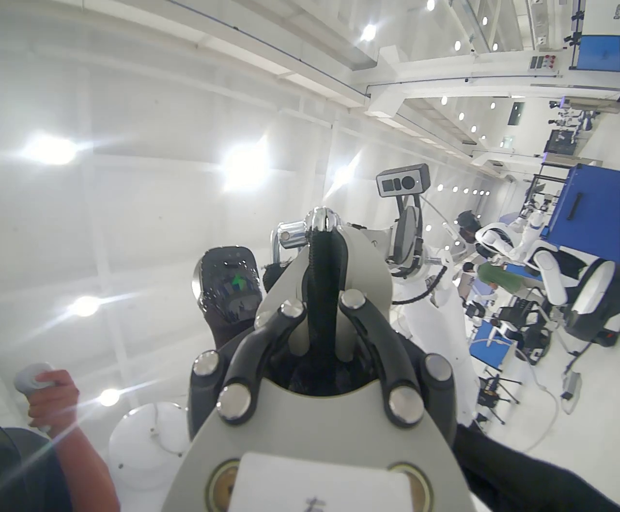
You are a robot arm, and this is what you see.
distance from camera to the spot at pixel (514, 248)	172.9cm
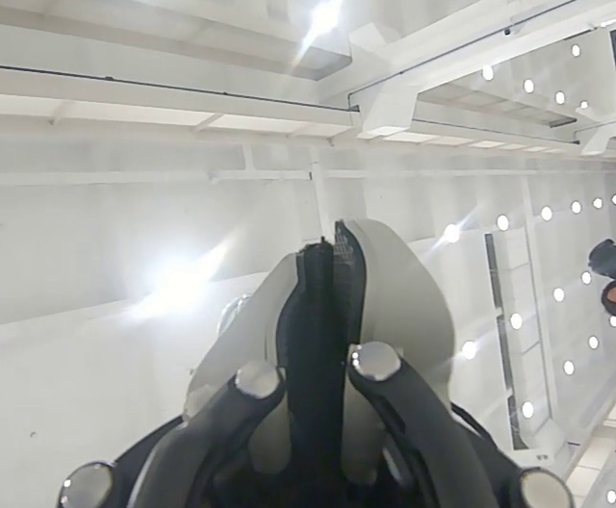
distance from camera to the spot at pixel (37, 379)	286.1cm
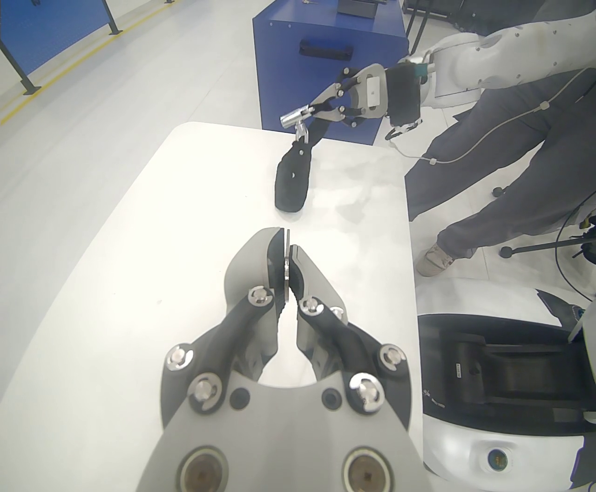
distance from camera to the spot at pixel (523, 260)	112.0cm
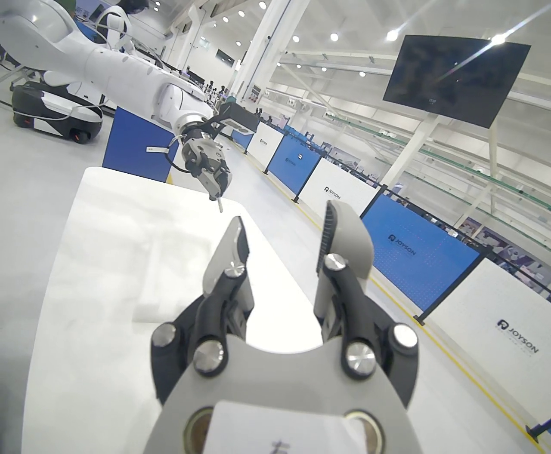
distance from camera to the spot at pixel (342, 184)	360.0cm
